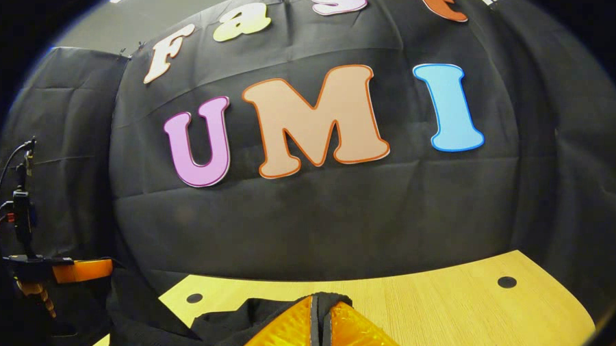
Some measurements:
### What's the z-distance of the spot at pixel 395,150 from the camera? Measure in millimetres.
542 millimetres

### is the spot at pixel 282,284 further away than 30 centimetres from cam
yep

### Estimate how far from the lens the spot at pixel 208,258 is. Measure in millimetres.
654 millimetres

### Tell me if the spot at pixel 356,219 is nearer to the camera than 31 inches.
yep

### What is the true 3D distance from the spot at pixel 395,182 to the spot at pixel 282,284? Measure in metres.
0.450 metres

